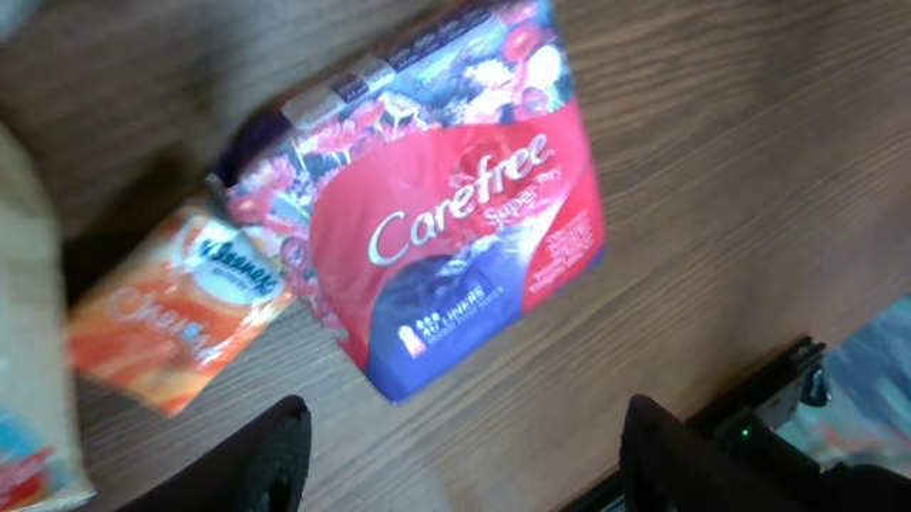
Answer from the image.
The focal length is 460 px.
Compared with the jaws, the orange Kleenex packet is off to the left.
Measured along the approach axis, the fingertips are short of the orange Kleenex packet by seven centimetres.
